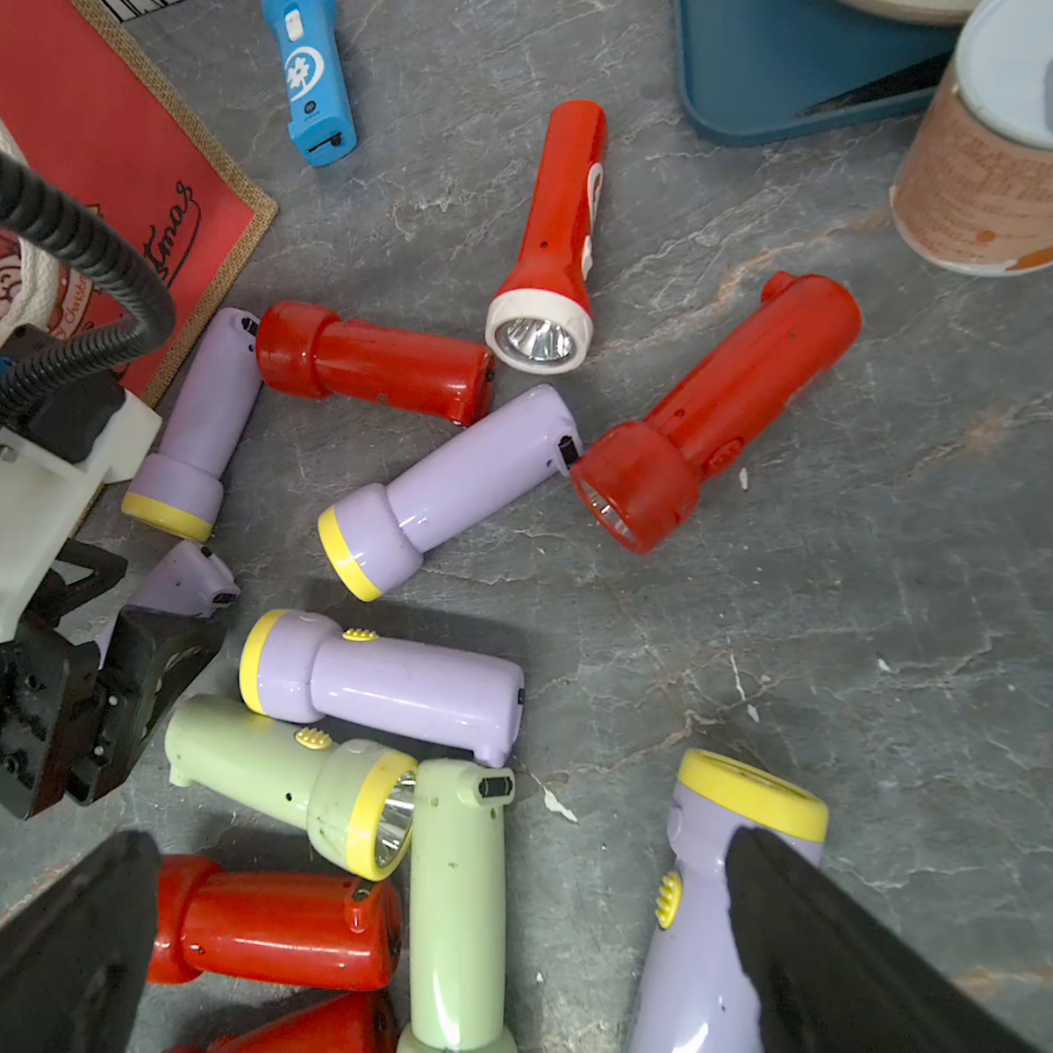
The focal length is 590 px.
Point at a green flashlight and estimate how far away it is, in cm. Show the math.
Position in the image: (453, 904)
Edge pixels: (409, 905), (505, 905)
Apparent span = 505 - 409 = 96 px
Physical span: about 3.6 cm
Distance = focal length * physical span / apparent span = 590 * 3.6 / 96 = 22.1 cm
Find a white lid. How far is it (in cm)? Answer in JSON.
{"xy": [1043, 136], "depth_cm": 18.9}
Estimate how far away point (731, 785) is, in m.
0.19
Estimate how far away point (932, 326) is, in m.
0.24
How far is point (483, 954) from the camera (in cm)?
21.3
